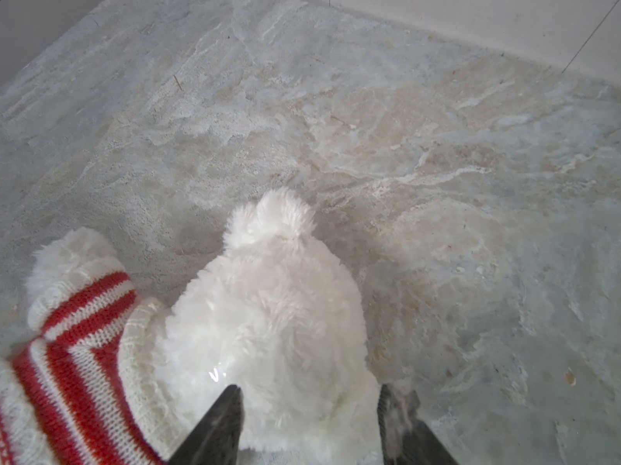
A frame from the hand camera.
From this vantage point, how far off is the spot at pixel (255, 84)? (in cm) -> 35.5 cm
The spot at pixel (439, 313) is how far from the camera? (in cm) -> 22.2 cm
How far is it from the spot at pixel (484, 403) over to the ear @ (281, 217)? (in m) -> 0.200 m
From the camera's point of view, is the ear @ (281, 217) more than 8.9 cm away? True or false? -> true
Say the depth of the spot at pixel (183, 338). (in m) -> 0.133 m
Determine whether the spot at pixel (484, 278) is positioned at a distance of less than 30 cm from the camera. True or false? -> true
